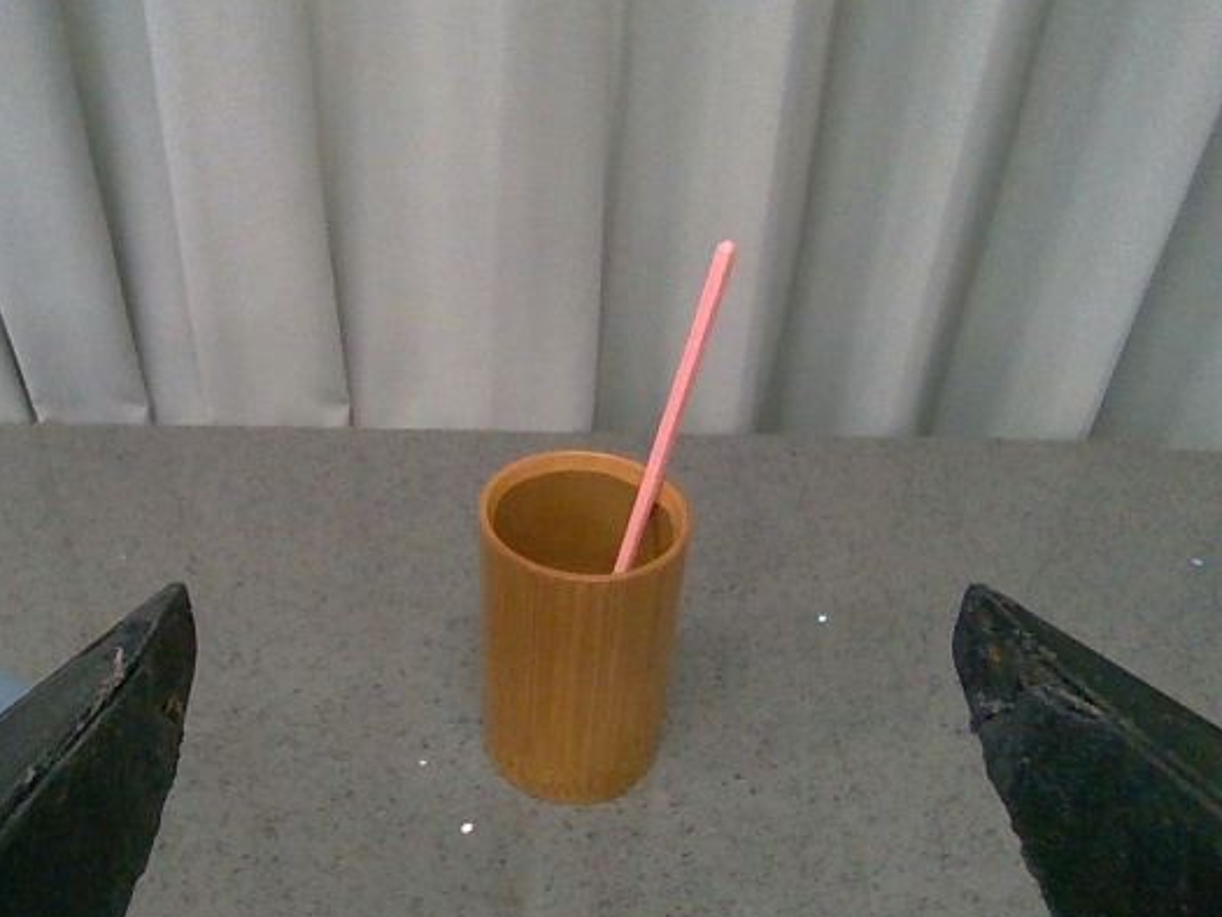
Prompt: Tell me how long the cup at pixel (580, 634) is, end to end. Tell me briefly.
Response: That's around 14.8 centimeters.

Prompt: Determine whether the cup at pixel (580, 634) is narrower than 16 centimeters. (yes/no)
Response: Yes.

